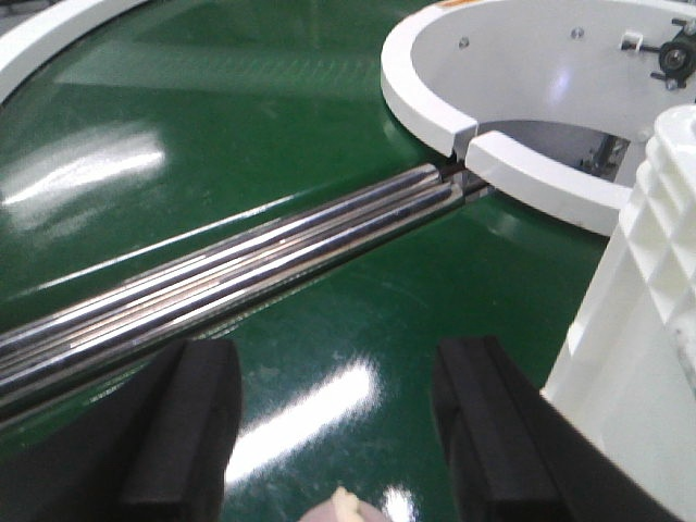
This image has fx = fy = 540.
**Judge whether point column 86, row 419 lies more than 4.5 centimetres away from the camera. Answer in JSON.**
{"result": true}

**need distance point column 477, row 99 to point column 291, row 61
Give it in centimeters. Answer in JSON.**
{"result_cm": 36.3}

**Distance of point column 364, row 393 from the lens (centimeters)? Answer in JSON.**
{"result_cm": 38.6}

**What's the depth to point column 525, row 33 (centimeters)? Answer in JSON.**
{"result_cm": 92.7}

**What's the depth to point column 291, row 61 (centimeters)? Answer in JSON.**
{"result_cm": 81.5}

